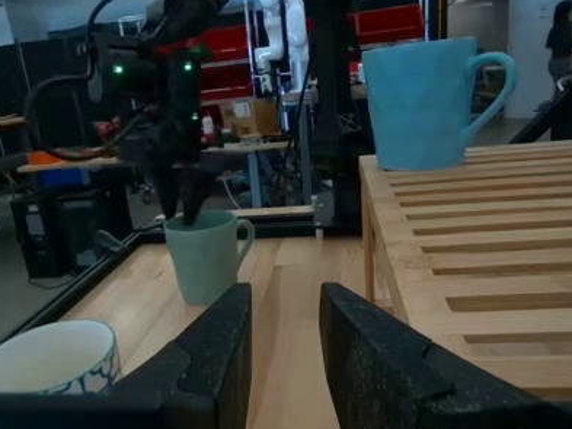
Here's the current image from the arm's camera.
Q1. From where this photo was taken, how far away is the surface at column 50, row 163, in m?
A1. 3.028m from the camera.

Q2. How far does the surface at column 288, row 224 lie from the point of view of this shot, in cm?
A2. The camera is 79.3cm from the surface at column 288, row 224.

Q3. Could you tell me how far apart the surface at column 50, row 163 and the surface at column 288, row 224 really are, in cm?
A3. Approximately 275.7cm.

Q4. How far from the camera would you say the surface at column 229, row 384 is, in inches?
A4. About 2.6in from the camera.

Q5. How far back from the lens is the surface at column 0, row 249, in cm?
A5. It's 374.3cm away.

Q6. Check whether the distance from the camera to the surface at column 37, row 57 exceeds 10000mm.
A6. No

